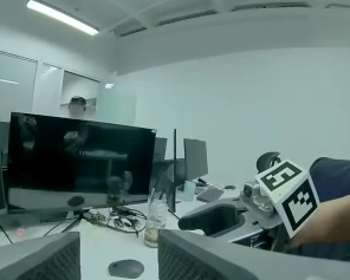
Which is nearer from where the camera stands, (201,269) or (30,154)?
(201,269)

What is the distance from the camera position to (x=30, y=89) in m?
2.25

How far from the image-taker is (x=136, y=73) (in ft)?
11.61

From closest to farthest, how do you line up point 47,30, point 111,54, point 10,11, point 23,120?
point 23,120 < point 10,11 < point 47,30 < point 111,54

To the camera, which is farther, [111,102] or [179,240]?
[111,102]

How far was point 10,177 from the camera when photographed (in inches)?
16.36

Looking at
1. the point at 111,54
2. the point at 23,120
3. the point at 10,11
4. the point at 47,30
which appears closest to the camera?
the point at 23,120

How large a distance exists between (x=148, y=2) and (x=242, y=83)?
213.9 cm

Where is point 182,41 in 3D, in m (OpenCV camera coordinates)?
(0.214, -1.828, 3.186)

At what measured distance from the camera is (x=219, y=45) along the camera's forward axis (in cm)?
291.0

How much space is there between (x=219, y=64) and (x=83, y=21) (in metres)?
2.25

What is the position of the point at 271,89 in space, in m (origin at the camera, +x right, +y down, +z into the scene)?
(1.421, -0.721, 2.559)

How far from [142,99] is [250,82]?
1.91 m

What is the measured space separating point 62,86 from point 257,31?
3508 mm

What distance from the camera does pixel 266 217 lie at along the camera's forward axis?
23.3cm

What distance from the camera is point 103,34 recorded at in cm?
349.4

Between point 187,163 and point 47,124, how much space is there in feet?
3.33

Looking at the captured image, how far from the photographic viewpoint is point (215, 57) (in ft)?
9.57

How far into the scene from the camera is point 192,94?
9.951 feet

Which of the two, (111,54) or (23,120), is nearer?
(23,120)

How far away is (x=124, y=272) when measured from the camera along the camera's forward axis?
441 mm

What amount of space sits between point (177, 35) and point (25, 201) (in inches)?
142.52

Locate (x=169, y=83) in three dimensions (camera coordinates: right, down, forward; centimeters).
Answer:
(-7.1, -103.2, 321.5)
